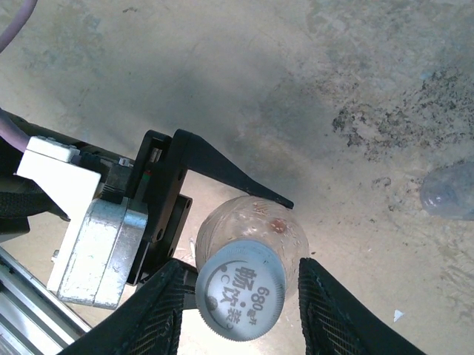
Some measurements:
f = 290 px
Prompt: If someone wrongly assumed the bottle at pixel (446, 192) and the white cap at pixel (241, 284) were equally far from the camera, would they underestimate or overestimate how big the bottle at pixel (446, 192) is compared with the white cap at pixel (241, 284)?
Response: underestimate

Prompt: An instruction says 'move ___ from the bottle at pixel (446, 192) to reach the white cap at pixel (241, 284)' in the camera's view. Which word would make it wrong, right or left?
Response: right

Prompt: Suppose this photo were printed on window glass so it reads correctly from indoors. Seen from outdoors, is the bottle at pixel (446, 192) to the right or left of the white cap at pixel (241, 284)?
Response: left

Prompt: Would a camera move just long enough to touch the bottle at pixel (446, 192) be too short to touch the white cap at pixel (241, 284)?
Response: no

